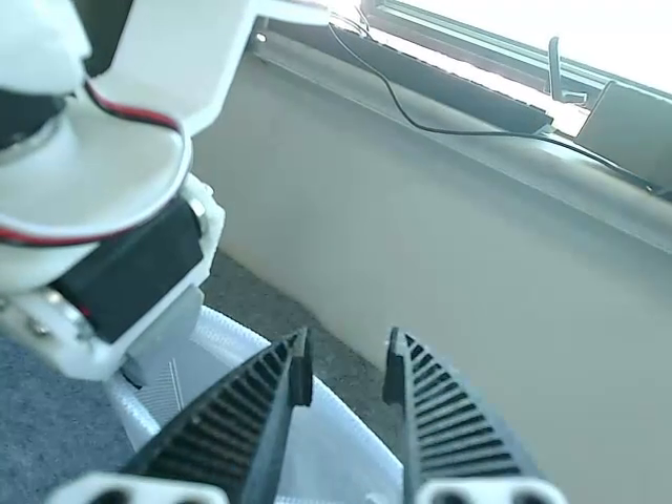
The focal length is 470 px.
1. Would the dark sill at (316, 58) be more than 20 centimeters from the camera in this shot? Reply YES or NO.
YES
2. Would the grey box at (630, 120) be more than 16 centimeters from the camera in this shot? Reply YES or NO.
YES
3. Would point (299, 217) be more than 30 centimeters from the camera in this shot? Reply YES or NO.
YES
